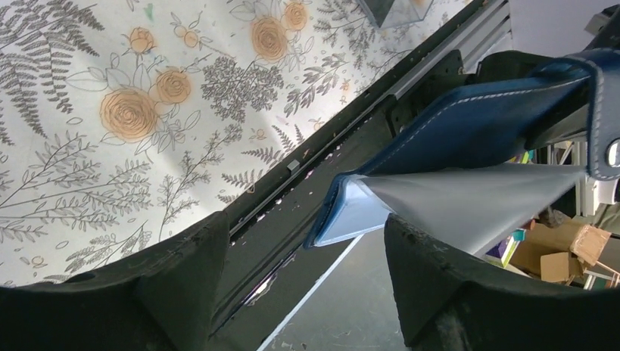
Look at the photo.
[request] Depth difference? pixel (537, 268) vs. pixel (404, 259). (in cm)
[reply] 259.9 centimetres
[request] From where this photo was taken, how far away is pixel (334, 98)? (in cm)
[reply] 37.9 centimetres
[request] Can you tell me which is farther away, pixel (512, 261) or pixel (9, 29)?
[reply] Pixel (512, 261)
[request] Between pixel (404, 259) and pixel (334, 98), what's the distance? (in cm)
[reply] 28.8 centimetres
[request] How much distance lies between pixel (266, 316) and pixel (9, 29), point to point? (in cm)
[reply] 32.1 centimetres
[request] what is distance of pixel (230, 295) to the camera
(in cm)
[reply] 32.5 centimetres
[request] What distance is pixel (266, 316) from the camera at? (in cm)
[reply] 35.4 centimetres
